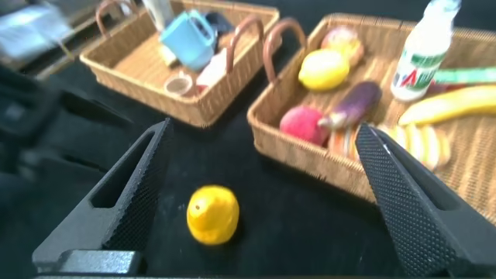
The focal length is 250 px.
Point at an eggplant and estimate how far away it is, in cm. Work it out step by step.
Location: (360, 101)
Opposite edges: (343, 99), (361, 118)
Size in the image = √((361 - 343)² + (118 - 99)²) = 26 px
Physical size ≈ 3.5 cm
Distance = focal length × physical size / size in the image = 250 × 3.5 / 26 = 33.7 cm
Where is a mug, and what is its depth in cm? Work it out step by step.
Location: (190, 43)
Opposite edges: (176, 55), (208, 24)
Size in the image = √((208 - 176)² + (55 - 24)²) = 45 px
Physical size ≈ 10.2 cm
Distance = focal length × physical size / size in the image = 250 × 10.2 / 45 = 56.7 cm
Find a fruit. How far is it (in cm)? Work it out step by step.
Location: (212, 215)
Opposite edges: (213, 185), (213, 244)
Size in the image = 244 - 185 = 59 px
Physical size ≈ 7.3 cm
Distance = focal length × physical size / size in the image = 250 × 7.3 / 59 = 30.9 cm
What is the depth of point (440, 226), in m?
0.07
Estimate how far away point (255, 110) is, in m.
0.38
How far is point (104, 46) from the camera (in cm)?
63.2
